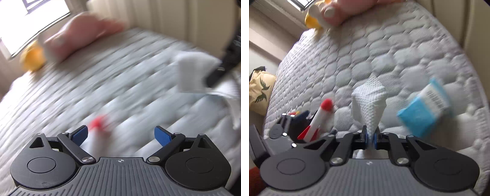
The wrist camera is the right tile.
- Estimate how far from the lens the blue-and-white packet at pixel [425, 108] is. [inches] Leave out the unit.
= 6.8
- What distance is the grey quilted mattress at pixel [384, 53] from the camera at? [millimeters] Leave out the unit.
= 309
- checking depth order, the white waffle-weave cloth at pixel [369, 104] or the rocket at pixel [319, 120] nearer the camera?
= white waffle-weave cloth
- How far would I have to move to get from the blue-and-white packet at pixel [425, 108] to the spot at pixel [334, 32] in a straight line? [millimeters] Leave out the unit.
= 638
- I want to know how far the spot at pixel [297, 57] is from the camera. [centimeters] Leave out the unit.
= 78.9
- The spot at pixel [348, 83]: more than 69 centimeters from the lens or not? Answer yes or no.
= No
